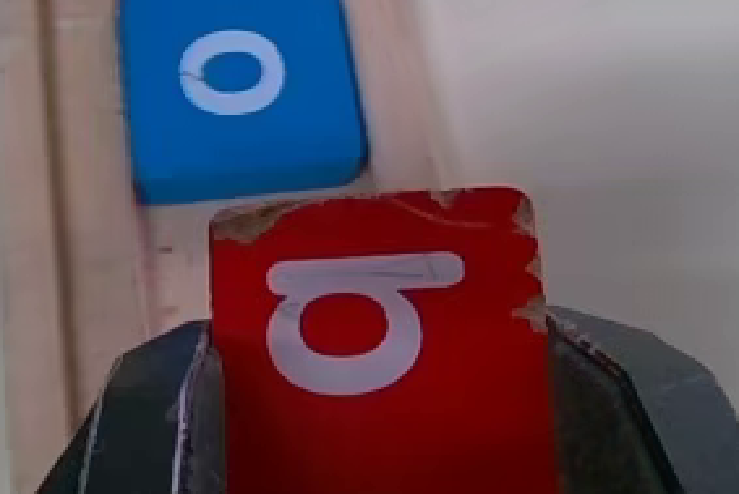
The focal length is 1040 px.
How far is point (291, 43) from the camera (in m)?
0.148
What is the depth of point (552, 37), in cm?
15.9
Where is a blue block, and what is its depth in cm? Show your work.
Pixel: (241, 105)
Edges: (127, 97), (350, 72)
Size in pixels = sqrt((350 - 127)^2 + (97 - 72)^2) = 224 px
Real size ≈ 3.2 cm
Depth = focal length * real size / size in pixels = 1040 * 3.2 / 224 = 14.9 cm
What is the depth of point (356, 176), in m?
0.145
